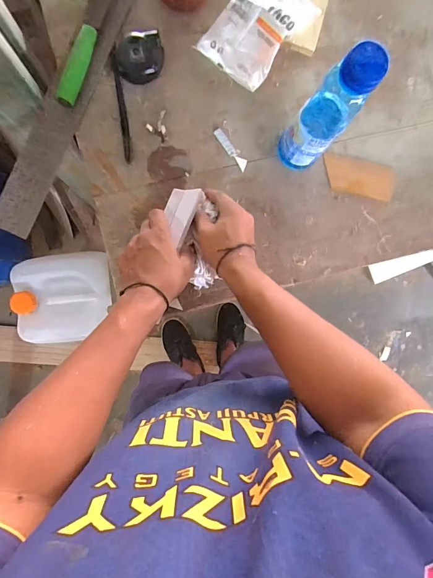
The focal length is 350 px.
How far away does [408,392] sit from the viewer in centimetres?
28.5

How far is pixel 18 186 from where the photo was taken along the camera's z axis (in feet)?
1.647

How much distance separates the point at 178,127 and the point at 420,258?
1.209m

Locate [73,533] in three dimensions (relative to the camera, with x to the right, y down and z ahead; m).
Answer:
(-0.087, 0.148, 0.210)

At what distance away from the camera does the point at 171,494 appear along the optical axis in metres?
0.236

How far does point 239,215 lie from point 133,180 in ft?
0.588

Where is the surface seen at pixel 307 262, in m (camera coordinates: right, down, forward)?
(0.139, -0.041, 0.533)

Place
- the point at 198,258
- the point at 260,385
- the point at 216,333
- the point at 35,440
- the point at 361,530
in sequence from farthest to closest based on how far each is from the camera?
the point at 216,333
the point at 198,258
the point at 260,385
the point at 35,440
the point at 361,530

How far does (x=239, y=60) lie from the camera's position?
0.499 meters

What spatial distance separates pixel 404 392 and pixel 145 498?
0.217m

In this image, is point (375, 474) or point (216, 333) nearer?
point (375, 474)

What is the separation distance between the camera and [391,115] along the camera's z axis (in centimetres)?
55.3

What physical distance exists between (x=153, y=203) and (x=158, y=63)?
0.191 m

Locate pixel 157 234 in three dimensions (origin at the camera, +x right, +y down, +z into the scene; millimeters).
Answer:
(-72, -67, 423)

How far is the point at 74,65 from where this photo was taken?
48.1 centimetres

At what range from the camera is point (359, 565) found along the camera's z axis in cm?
16.3

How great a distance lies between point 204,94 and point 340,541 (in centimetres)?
54.9

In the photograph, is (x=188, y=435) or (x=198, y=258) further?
(x=198, y=258)

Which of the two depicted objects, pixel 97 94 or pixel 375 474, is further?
pixel 97 94

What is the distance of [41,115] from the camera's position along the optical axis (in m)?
0.495

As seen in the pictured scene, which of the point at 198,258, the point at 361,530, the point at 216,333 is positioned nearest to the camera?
the point at 361,530

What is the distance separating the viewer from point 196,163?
1.707 feet

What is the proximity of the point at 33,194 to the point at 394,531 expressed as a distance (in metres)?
0.540
